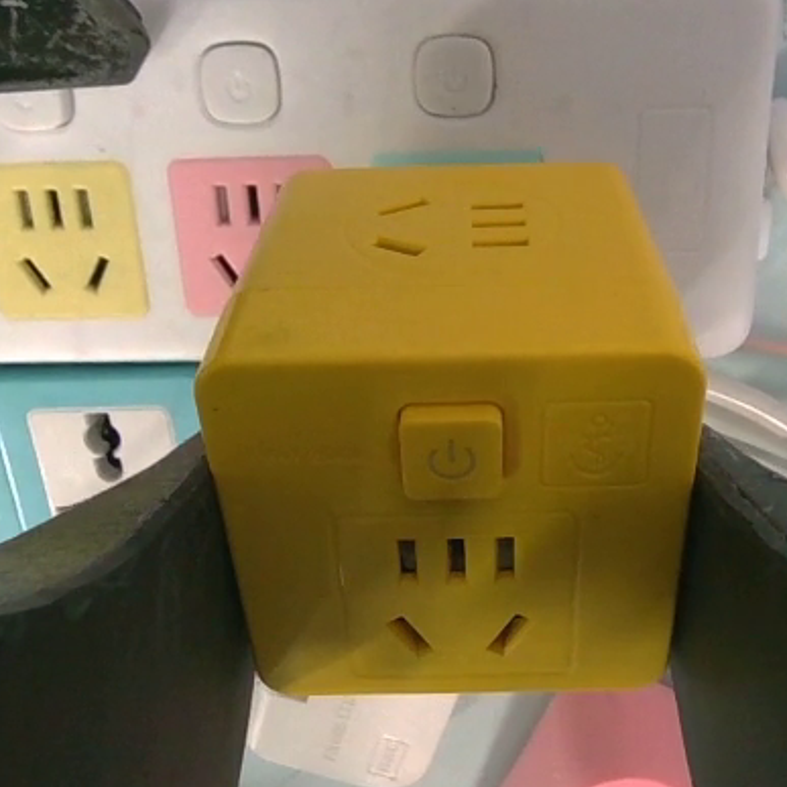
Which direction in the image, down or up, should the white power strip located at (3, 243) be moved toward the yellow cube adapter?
down
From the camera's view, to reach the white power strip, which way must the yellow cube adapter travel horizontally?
left
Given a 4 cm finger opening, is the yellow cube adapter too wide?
yes
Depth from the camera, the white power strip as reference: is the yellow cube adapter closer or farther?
closer
